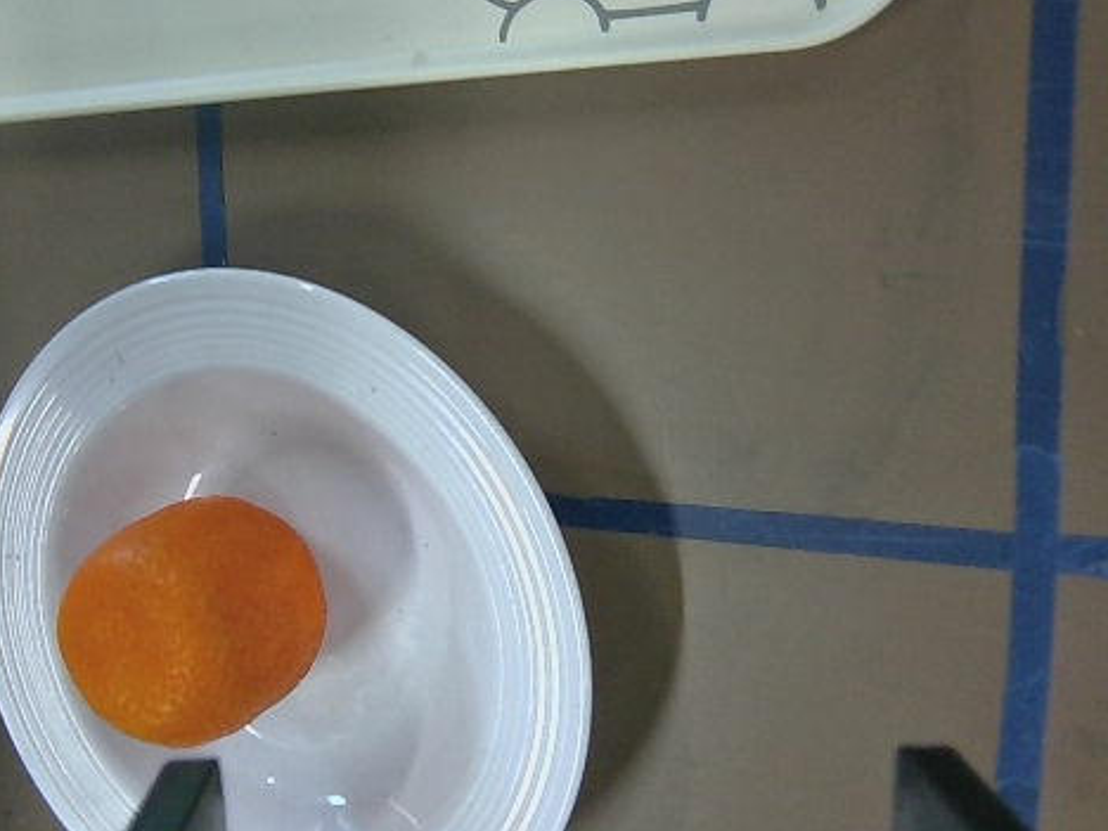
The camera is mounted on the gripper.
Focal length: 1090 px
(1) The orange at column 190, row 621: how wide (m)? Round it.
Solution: 0.08 metres
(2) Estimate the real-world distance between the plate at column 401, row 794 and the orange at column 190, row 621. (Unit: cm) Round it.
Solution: 10 centimetres
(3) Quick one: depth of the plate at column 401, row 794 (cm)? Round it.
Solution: 35 centimetres
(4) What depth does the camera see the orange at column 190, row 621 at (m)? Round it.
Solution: 0.30 metres
